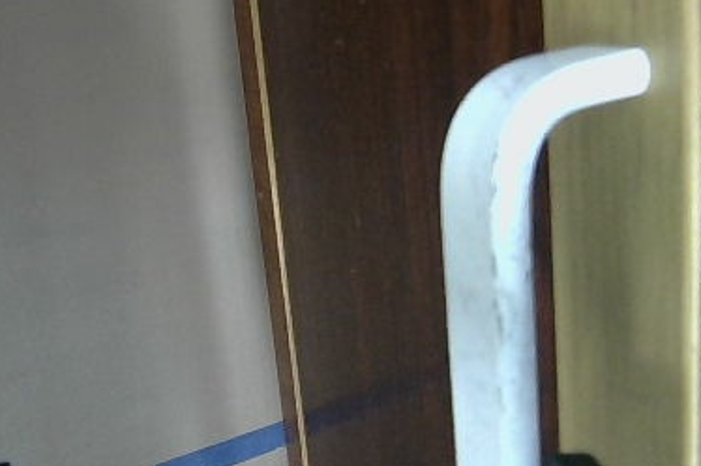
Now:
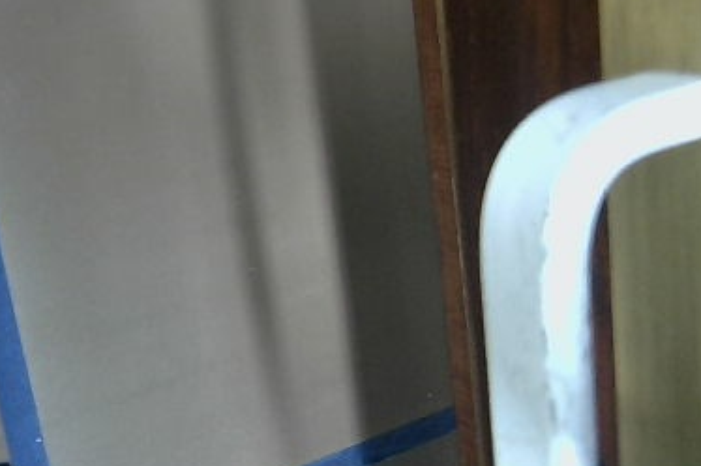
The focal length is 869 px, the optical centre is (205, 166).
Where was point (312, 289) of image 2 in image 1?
[123, 303]
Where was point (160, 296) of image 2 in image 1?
out of view
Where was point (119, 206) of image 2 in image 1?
out of view
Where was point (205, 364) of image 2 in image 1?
[6, 375]
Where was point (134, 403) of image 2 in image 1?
out of view
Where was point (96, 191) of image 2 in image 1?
out of view
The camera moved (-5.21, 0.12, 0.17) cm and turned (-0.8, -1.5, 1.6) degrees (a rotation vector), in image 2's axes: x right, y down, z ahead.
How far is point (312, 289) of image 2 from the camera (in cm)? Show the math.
In image 1: (123, 303)
Lens distortion: small
With the camera's turn undone = (123, 303) rotated by (0.8, 1.5, -1.6) degrees = (150, 292)
Disparity in x = 150 − 312 = -162 px
Pixels from centre = 150 − 205 = -55 px
Depth = (focal length × move right − pixels from centre × move ahead) / disparity = (869 × (-5.21) − (-55) × 0.17) / (-162) = (-4527.49 − (-9.35)) / (-162) = -4518.14 / (-162) = 27.9 cm
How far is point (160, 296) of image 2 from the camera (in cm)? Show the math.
In image 1: out of view, so can't triangulate
Estimated depth ≈ 25.8 cm
